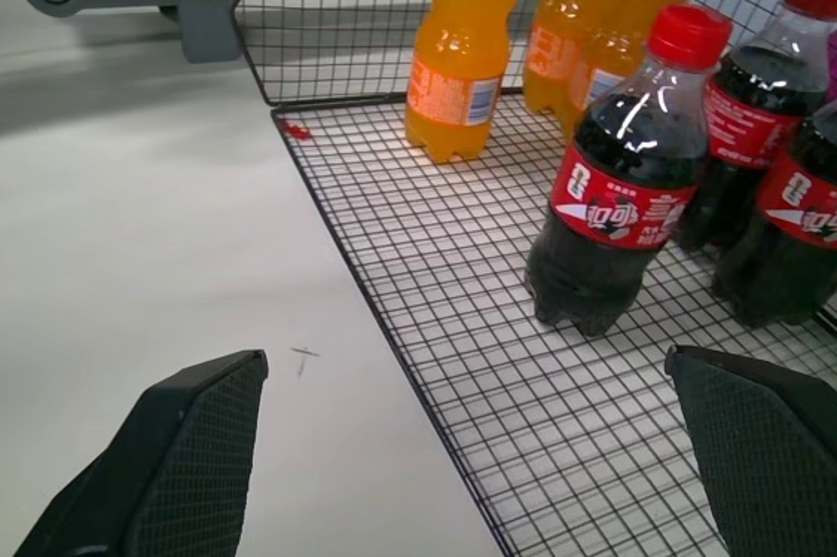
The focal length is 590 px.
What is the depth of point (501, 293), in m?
0.34
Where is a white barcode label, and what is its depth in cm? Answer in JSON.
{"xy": [483, 89], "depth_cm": 38.5}
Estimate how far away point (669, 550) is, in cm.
24.9
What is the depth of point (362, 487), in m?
0.25
